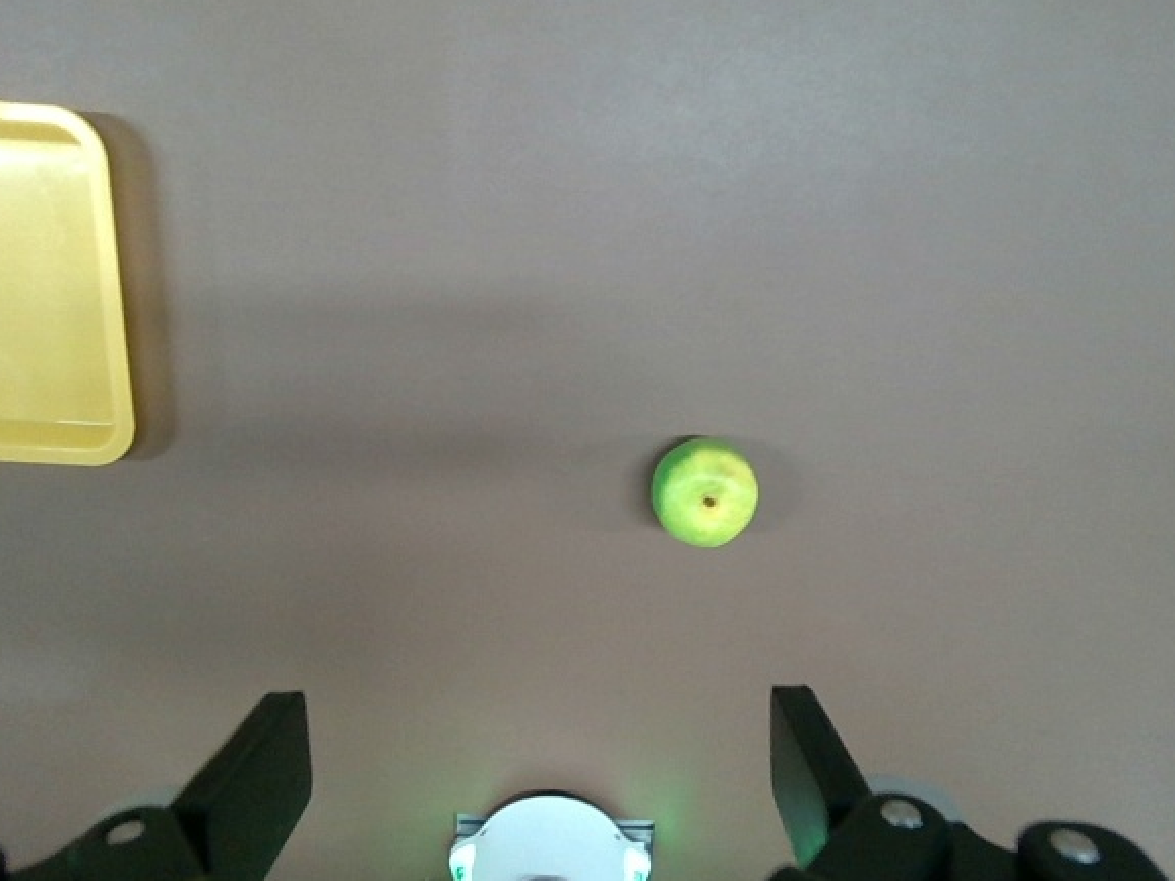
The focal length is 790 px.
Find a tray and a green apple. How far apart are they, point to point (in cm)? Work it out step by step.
Tray: pixel (33, 377), depth ≈ 62.2 cm
Green apple: pixel (702, 485), depth ≈ 57.6 cm
Difference in the image plane ≈ 53.3 cm
Depth difference = 62.2 - 57.6 = 4.6 cm
Straight-line distance = sqrt(difference in the image plane^2 + depth difference^2) = sqrt(53.3^2 + 4.6^2) = 53.5 cm
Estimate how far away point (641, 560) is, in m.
0.664
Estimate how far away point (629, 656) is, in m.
0.690
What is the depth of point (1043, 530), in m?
0.653
